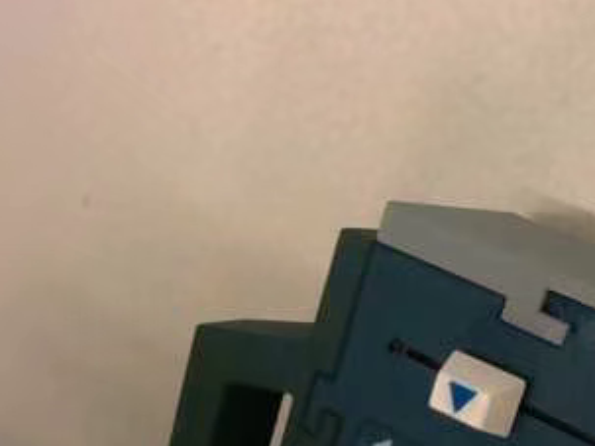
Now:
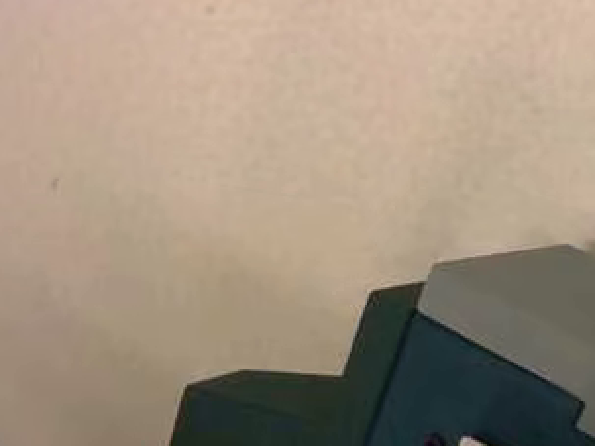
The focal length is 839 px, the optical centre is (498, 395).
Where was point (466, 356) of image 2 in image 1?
[415, 271]
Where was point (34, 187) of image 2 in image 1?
[67, 208]
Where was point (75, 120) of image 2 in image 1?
[103, 148]
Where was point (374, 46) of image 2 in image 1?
[351, 66]
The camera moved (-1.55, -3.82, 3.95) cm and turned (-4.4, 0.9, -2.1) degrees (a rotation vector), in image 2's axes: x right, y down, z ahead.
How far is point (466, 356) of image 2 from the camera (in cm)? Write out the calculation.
Match in image 1: (415, 271)
Lens distortion: small
With the camera's turn undone = (415, 271) rotated by (4.4, -0.9, 2.1) degrees = (406, 201)
Disparity in y = 201 − 356 = -155 px
Pixels from centre = 201 − 395 = -194 px
Depth = (focal length × move down − pixels from centre × move ahead) / disparity = (839 × (-3.82) − (-194) × 3.95) / (-155) = (-3204.98 − (-766.3)) / (-155) = -2438.68 / (-155) = 15.7 cm
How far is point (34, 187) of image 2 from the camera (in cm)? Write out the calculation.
Match in image 1: (67, 208)
Lens distortion: small
With the camera's turn undone = (67, 208) rotated by (4.4, -0.9, 2.1) degrees = (49, 121)
Disparity in y = 121 − 187 = -66 px
Pixels from centre = 121 − 395 = -274 px
Depth = (focal length × move down − pixels from centre × move ahead) / disparity = (839 × (-3.82) − (-274) × 3.95) / (-66) = (-3204.98 − (-1082.3)) / (-66) = -2122.68 / (-66) = 32.2 cm
